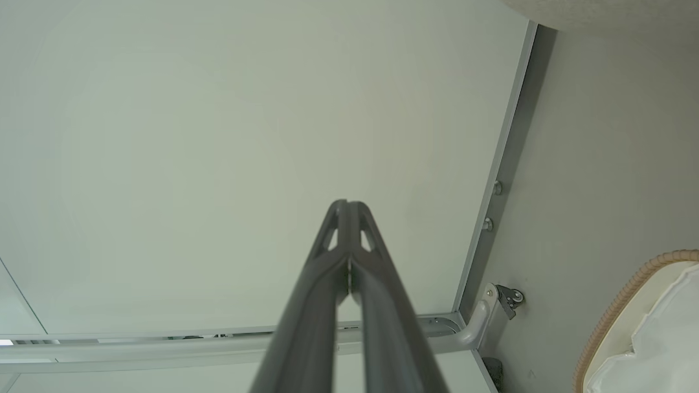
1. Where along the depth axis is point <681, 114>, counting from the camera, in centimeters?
41.5cm
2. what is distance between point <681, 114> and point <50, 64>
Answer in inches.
39.0in
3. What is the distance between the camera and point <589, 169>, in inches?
22.4in
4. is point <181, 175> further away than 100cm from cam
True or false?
False
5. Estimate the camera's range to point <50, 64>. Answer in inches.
20.1in
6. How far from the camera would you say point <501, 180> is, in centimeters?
83.7cm
